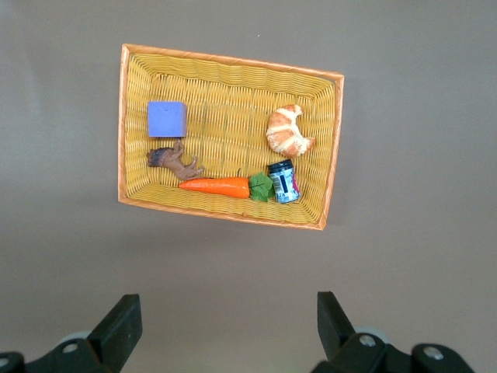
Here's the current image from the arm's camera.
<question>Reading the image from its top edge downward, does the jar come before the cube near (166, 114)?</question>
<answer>no</answer>
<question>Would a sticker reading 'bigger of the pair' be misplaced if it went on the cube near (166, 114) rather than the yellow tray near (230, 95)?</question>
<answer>yes</answer>
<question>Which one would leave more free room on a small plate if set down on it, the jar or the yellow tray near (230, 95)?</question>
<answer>the jar</answer>
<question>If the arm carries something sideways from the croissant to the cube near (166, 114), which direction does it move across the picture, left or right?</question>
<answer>left</answer>
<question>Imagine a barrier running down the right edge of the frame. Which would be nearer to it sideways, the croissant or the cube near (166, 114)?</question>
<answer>the croissant</answer>
